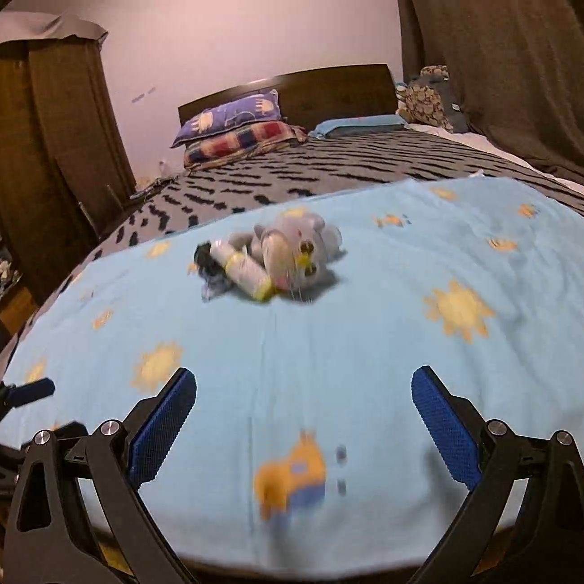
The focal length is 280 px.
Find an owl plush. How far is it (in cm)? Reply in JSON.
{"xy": [295, 248], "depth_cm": 25.4}
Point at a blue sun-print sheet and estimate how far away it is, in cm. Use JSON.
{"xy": [303, 465], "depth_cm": 14.5}
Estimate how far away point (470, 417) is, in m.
0.069
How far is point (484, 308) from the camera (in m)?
0.194
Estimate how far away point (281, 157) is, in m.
1.123
